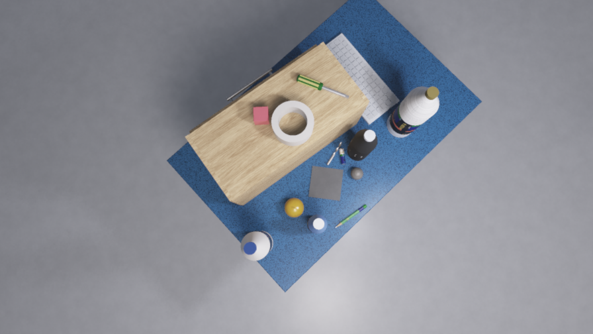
What's the camera depth reading for the ball @ [357, 173]?
Answer:
The estimated depth of the ball @ [357, 173] from the camera is 1.22 m.
The screwdriver @ [318, 85] is how far from the camera?
Answer:
The camera's distance to the screwdriver @ [318, 85] comes out to 1.05 m.
What's the z-distance of the cube @ [261, 115] from the camera?
Answer:
The cube @ [261, 115] appears at a camera distance of 1.02 m.
For this image, determine the depth of the point at [346, 52].
Answer:
The depth at the point at [346, 52] is 1.30 m.
